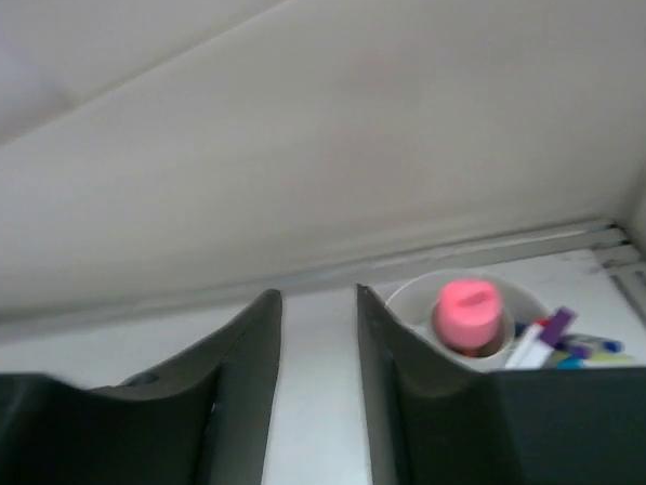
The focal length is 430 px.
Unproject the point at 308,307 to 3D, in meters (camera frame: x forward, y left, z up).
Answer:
(0.501, 0.016, -0.076)

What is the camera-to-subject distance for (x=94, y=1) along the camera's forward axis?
31.8 centimetres

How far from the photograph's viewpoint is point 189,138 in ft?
1.324

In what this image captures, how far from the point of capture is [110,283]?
549 millimetres

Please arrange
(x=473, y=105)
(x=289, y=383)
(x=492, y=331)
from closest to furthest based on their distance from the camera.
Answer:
1. (x=492, y=331)
2. (x=473, y=105)
3. (x=289, y=383)

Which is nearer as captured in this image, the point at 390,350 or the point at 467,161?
the point at 390,350

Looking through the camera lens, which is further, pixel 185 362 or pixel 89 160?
pixel 89 160

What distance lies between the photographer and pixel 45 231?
0.474 metres

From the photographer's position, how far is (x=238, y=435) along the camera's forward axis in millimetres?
77

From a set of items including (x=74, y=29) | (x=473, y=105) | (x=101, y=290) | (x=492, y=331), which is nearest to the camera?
(x=492, y=331)

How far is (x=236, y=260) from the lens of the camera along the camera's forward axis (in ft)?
1.759

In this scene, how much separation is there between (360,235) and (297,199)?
0.099 metres

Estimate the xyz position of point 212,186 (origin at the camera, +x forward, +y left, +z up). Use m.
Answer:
(0.448, 0.115, 0.058)

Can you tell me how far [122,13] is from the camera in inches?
12.77

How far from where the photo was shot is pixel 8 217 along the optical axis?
455 millimetres

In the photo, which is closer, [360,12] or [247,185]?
[360,12]

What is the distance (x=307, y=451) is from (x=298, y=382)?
0.227 ft

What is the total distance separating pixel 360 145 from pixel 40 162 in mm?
308

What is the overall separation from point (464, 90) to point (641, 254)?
322 mm

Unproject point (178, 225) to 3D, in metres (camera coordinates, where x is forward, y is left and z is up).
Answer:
(0.485, 0.163, 0.019)

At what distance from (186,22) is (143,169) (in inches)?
6.02

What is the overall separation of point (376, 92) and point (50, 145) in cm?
30.4

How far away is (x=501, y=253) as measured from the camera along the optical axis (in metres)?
0.521
